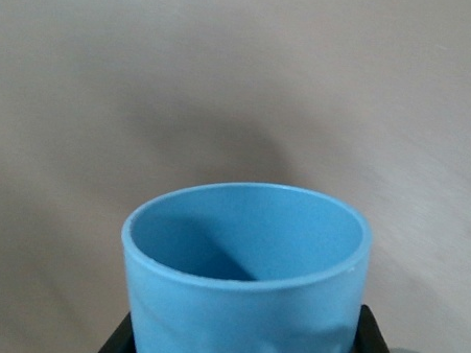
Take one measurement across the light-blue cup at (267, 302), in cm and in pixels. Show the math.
Actual span ≈ 6.6 cm
Endpoints: (130, 302), (360, 302)
Span in pixels = 360 − 130 = 230 px
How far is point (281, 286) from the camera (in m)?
0.096
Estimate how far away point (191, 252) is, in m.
0.158
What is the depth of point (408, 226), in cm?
23.9
